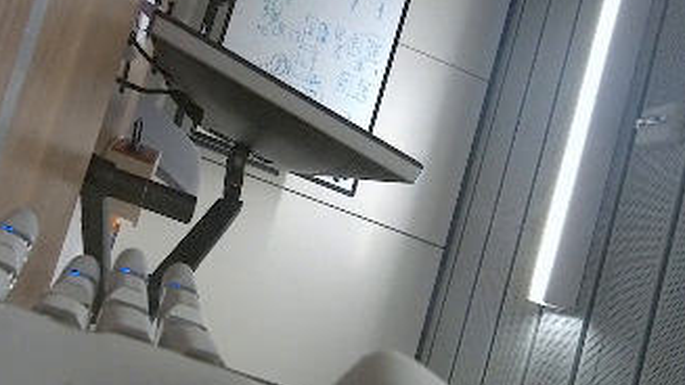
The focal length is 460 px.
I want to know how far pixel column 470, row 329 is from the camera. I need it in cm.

around 223.7 cm

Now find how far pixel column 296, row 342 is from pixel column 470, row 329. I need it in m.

around 0.778 m

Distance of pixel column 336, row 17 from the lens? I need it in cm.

around 218.9 cm

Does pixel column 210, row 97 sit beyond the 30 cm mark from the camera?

yes

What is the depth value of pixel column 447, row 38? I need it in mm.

around 2663 mm

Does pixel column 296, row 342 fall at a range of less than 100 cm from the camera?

no

